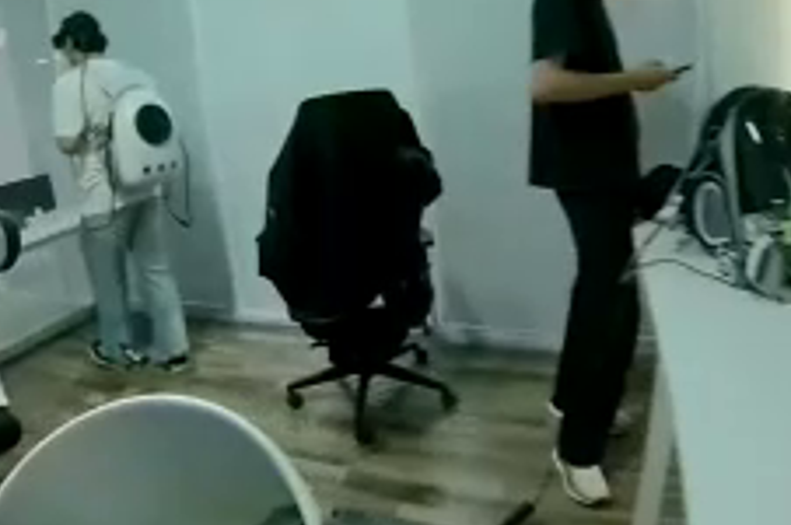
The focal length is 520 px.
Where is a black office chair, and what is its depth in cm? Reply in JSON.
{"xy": [358, 232], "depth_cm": 150.6}
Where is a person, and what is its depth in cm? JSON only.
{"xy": [603, 169], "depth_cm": 136.2}
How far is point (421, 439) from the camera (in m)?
1.766
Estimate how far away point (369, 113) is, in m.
1.469
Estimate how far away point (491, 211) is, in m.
2.180
